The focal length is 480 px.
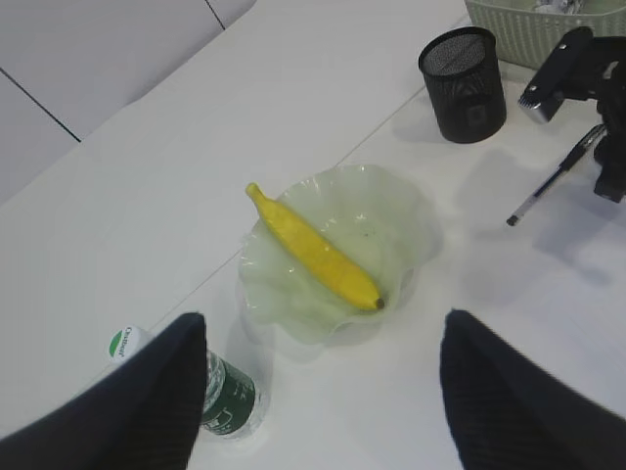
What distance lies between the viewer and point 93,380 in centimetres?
61.5

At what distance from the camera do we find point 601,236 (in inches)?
17.84

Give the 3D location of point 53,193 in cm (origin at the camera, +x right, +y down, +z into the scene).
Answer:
(-51.5, -5.2, 95.9)

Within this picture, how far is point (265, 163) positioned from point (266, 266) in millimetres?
228

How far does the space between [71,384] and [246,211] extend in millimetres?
316

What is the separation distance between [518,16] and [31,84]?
871 millimetres

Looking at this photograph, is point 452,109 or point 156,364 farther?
point 452,109

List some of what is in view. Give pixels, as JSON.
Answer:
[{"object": "black wire-mesh pen holder", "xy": [464, 70]}]

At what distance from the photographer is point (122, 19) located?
38.36 inches

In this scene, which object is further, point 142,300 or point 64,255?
point 64,255

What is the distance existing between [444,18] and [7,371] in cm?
83.8

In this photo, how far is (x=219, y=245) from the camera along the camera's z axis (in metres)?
0.668

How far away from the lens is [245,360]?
21.09 inches

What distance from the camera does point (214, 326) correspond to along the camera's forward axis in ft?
1.913

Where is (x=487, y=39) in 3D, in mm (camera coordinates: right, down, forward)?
(190, -198, 533)

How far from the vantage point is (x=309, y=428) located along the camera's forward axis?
1.506ft

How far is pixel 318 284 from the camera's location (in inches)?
21.68
